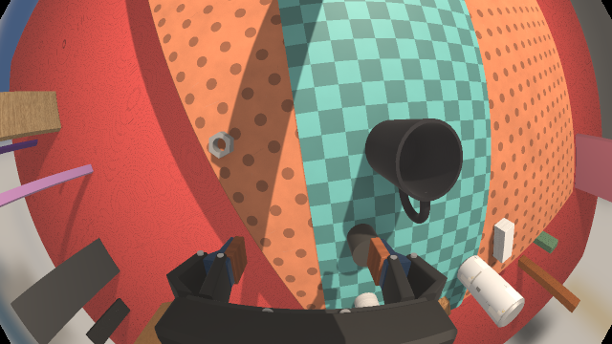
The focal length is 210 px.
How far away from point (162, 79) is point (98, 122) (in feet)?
2.195

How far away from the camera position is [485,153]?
0.228 meters

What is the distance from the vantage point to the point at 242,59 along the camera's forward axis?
0.211m

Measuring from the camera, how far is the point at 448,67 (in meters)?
0.205

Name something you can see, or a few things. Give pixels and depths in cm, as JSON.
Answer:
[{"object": "nut", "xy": [214, 145], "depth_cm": 22.4}, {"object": "can", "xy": [491, 290], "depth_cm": 18.4}, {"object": "cylinder", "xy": [360, 243], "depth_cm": 21.2}, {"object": "block", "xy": [503, 240], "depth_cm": 23.3}, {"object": "mug", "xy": [419, 160], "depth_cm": 21.5}]

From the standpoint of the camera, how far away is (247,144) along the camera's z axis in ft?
0.760

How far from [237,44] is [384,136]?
0.624 ft

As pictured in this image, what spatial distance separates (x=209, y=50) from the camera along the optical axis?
20.7 cm

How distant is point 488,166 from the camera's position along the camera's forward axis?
23.2 cm

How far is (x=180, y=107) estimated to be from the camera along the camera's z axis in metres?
0.944

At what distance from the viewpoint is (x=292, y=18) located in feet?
0.649

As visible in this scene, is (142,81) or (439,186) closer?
(439,186)

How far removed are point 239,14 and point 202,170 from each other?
3.135 ft

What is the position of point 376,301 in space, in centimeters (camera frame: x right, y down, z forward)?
(10.2, 18.9, 25.8)

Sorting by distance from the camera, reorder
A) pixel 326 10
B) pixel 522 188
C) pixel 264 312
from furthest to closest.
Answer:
pixel 522 188 → pixel 326 10 → pixel 264 312

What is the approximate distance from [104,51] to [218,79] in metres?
1.641

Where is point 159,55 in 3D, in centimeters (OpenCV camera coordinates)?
(-83.0, -65.7, 87.5)
